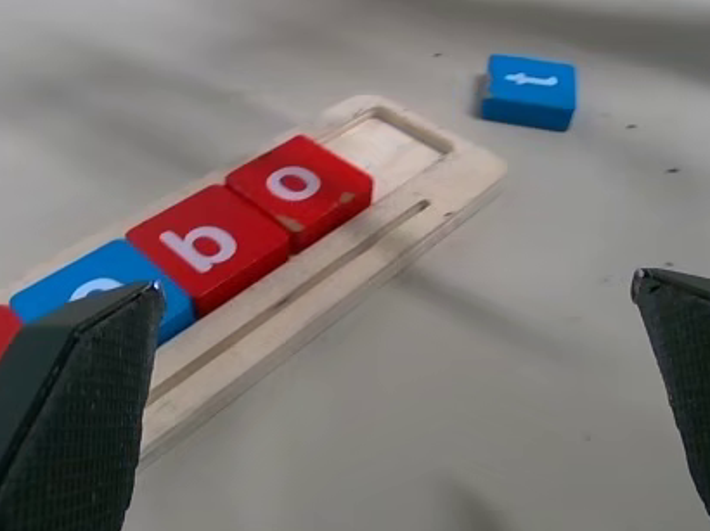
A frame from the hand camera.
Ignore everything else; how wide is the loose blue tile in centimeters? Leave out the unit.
3.3

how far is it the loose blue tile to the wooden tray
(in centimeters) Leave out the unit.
8.2

